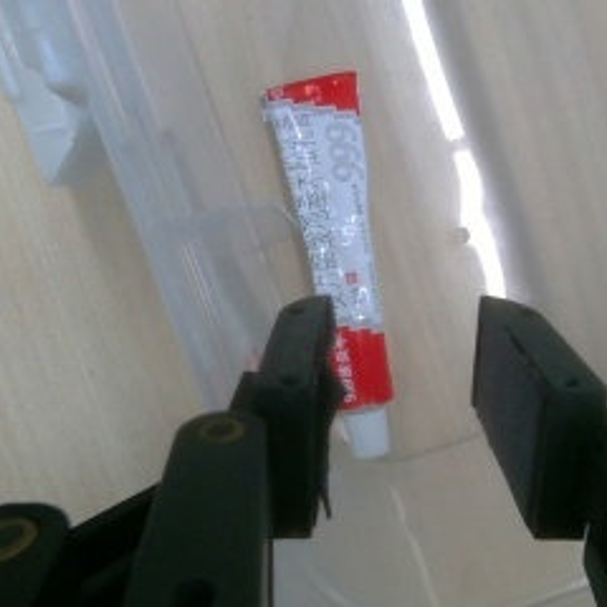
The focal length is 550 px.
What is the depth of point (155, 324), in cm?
20.0
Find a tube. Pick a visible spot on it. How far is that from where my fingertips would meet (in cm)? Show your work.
Where the fingertips would meet: pixel (396, 335), depth ≈ 11.2 cm
Tube: pixel (312, 107), depth ≈ 18.2 cm
Forward = object depth - fingertip depth = 18.2 - 11.2 = 7.0 cm
Right of the fingertips ≈ -2.2 cm
Down from the fingertips ≈ -7.1 cm
Distance = sqrt(forward^2 + right^2 + down^2) = sqrt(7.0^2 + (-2.2)^2 + (-7.1)^2) = 10.2 cm
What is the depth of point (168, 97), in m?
0.19
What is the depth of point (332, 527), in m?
0.21
